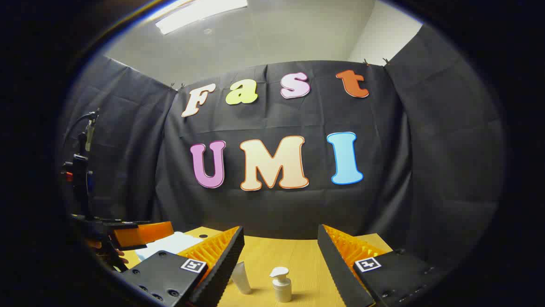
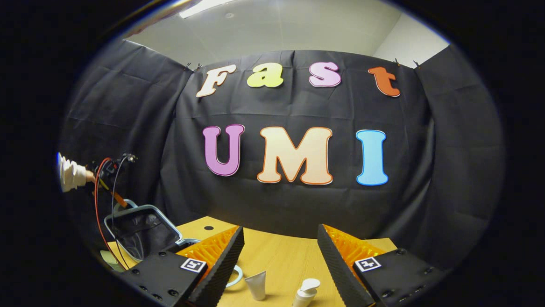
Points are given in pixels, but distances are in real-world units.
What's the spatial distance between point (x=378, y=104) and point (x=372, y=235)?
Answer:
82.5 cm
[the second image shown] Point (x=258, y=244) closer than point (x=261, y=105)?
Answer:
yes
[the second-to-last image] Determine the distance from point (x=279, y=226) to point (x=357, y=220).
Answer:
42.5 cm
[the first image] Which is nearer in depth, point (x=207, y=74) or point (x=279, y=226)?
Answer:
point (x=279, y=226)
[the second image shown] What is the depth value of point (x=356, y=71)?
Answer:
72.9 cm
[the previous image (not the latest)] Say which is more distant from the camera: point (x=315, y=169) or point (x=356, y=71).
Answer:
point (x=356, y=71)
